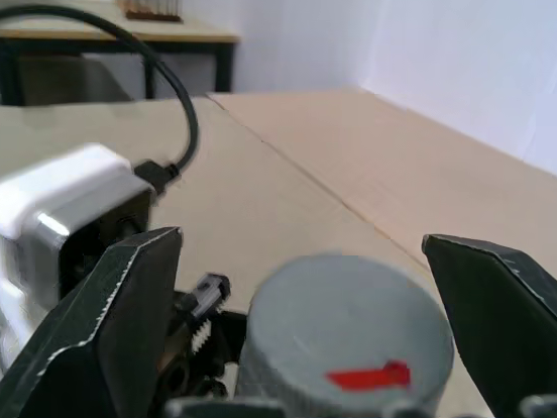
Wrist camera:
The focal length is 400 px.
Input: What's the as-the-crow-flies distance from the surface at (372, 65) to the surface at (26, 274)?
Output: 0.884 m
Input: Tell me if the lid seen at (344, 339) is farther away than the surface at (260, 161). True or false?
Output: false
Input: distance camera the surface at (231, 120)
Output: 0.657 m
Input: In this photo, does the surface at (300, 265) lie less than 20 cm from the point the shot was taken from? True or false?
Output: true
